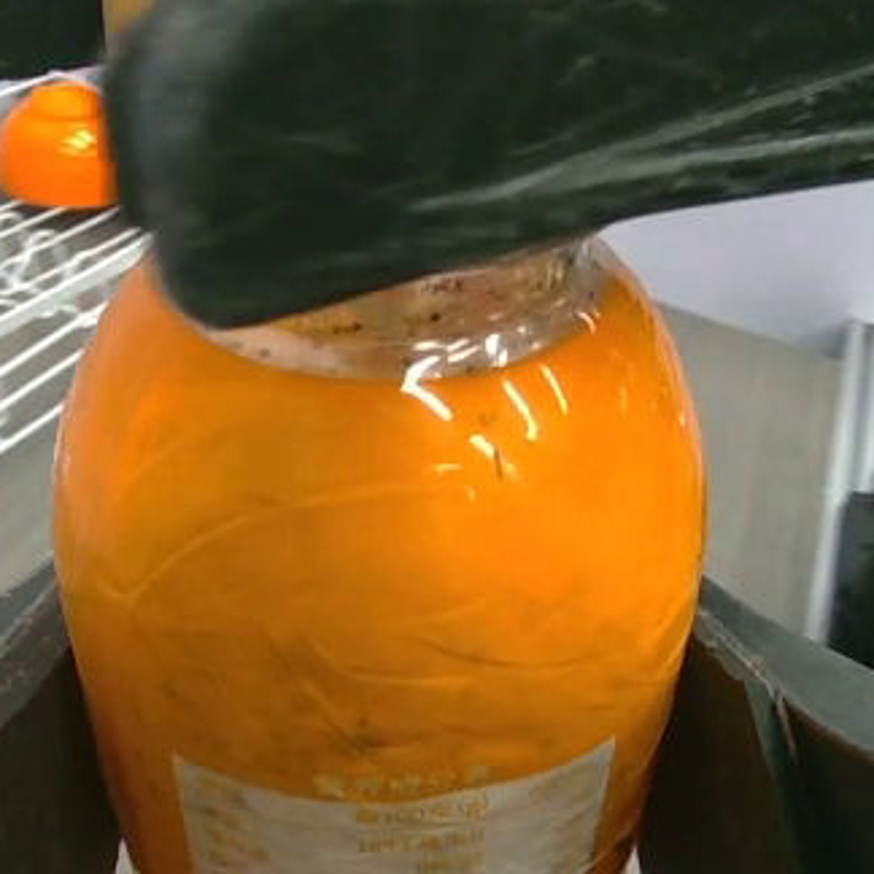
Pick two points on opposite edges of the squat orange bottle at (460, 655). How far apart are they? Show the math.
Real span ≈ 5.7 cm
Edge pixels: (81, 676), (684, 643)
Apparent span = √((684 - 81)² + (676 - 643)²) = 604 px
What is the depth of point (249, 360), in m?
0.083
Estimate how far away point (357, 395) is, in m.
0.081
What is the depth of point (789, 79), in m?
0.064
